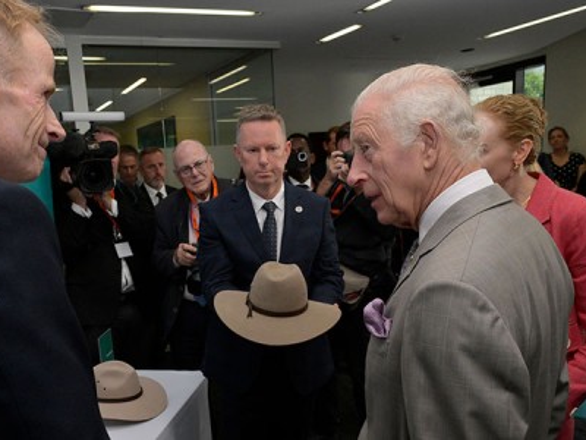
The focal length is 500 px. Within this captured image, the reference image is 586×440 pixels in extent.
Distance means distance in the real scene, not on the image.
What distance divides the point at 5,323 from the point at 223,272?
4.44 ft

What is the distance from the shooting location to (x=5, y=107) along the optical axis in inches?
27.3

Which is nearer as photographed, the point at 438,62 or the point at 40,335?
the point at 40,335

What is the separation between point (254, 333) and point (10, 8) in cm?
115

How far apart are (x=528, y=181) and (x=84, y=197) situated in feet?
5.96

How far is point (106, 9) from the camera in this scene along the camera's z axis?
5.08 metres

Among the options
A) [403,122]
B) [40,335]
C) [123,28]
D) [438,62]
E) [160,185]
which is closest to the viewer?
[40,335]

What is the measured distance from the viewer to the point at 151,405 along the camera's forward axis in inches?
58.1

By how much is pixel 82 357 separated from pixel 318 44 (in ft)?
25.8

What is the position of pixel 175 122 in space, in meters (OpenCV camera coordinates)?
(-1.72, -1.42, 7.12)

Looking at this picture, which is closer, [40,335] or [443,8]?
[40,335]

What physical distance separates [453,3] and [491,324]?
617cm

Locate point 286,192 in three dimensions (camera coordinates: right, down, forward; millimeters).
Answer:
(-30, -109, 2009)

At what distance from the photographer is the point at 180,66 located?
713 cm

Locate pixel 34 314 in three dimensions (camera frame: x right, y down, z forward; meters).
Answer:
(-0.30, 0.11, 0.55)

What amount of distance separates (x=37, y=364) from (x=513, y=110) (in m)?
1.39

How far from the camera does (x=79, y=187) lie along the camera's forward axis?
6.53ft

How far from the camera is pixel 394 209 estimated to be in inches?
41.3

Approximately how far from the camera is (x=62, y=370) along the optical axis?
58cm

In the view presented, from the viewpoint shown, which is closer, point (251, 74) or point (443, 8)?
point (443, 8)

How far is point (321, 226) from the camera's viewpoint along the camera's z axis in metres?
1.98

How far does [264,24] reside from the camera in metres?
6.36

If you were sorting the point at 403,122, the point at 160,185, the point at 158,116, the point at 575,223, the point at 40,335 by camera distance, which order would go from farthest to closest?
the point at 158,116
the point at 160,185
the point at 575,223
the point at 403,122
the point at 40,335
